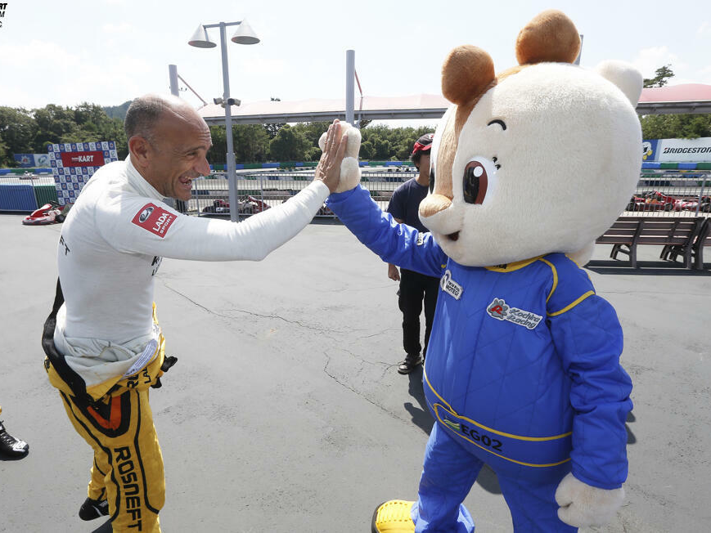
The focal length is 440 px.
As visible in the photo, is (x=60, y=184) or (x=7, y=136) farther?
(x=7, y=136)

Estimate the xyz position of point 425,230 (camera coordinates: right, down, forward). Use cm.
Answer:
(60, -31, 376)

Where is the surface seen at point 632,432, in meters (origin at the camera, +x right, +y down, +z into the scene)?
(1.88, 1.12, 2.96)

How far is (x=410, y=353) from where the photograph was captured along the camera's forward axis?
12.3 feet

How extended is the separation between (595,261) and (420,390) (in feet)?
17.5

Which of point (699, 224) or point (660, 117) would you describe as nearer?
point (699, 224)

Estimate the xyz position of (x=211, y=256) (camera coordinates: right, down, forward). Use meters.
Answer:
(-0.45, -0.03, 1.37)

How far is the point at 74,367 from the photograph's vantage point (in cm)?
168

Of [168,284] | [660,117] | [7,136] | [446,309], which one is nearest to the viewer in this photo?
[446,309]

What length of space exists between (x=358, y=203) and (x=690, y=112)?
48.6ft

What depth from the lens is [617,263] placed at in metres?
7.21

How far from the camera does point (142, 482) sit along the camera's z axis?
5.85ft

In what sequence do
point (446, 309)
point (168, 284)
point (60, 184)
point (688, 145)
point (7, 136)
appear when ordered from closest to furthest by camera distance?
point (446, 309) → point (168, 284) → point (60, 184) → point (688, 145) → point (7, 136)

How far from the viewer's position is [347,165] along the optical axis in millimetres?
1812

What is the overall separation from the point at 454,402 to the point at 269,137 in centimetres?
6217

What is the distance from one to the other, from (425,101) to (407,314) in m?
12.4

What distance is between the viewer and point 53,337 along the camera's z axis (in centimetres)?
184

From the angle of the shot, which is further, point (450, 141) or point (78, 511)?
point (78, 511)

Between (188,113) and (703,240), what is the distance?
316 inches

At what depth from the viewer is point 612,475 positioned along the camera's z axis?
4.29ft

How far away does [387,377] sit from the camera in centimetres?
364

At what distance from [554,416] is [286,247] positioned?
23.5 ft

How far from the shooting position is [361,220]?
6.27 feet
